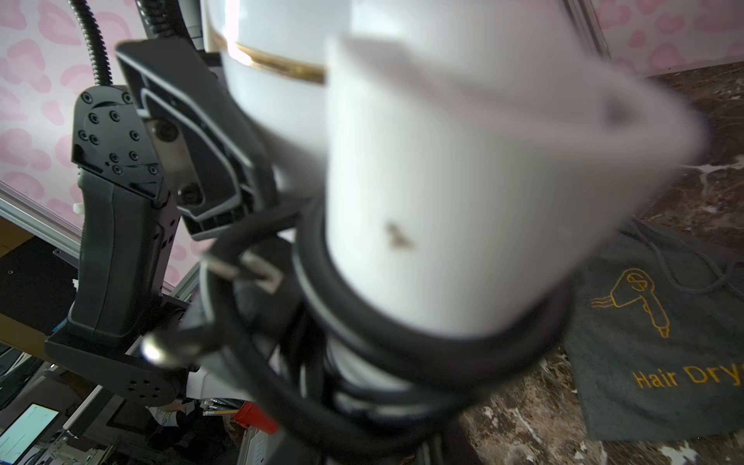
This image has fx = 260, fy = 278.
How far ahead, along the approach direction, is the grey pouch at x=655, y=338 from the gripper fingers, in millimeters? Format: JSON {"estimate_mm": 118}
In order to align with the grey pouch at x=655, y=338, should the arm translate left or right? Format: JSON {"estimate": "right"}
